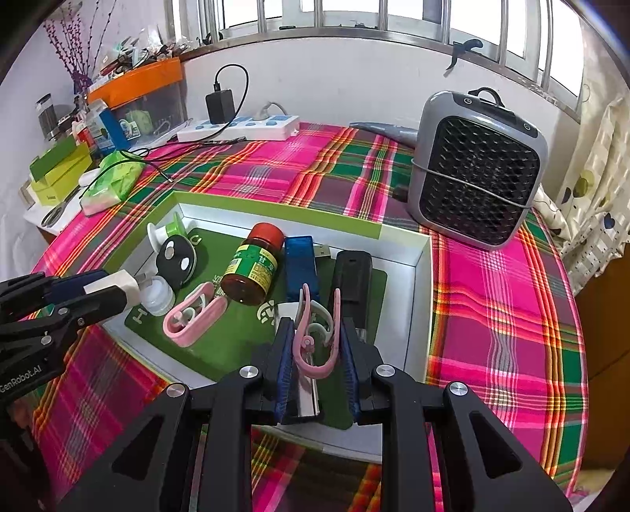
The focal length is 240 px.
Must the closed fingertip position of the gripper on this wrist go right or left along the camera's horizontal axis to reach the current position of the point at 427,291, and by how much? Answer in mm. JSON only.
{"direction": "right", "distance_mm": 68}

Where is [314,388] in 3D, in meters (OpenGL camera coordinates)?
(0.001, -0.067, -0.119)

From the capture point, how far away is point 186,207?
21.8 cm

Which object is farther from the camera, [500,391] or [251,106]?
[251,106]

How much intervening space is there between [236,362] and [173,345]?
0.165 ft

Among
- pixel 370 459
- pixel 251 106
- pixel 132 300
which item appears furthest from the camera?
pixel 251 106

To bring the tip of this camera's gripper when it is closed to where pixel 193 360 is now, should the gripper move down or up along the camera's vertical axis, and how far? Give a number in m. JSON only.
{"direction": "down", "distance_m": 0.027}

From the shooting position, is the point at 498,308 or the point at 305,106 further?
the point at 305,106

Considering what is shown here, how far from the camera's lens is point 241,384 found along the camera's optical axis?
0.070 meters

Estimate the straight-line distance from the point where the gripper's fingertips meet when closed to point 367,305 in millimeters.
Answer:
35

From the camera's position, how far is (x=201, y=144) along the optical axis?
0.383 metres

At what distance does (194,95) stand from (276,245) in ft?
2.152

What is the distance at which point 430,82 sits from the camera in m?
0.364

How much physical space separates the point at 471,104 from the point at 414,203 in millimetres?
105

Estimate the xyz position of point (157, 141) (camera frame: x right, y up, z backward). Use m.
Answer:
(-0.393, 0.309, -0.459)

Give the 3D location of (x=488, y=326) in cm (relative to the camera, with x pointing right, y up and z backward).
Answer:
(13.4, -4.7, -14.6)

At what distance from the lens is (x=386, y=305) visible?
16.2 centimetres

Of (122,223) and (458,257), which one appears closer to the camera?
(458,257)

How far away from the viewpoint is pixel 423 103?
0.407 metres

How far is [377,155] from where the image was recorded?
322 mm

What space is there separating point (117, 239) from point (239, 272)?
20.8 centimetres

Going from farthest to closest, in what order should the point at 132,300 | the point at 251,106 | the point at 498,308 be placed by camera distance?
the point at 251,106 → the point at 498,308 → the point at 132,300

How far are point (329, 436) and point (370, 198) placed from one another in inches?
8.41

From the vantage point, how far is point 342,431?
11.1 centimetres

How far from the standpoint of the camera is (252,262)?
0.491 ft

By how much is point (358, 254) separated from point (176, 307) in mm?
130

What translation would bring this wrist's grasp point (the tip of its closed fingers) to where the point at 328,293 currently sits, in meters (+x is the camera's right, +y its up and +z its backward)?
(0.009, 0.016, -0.040)
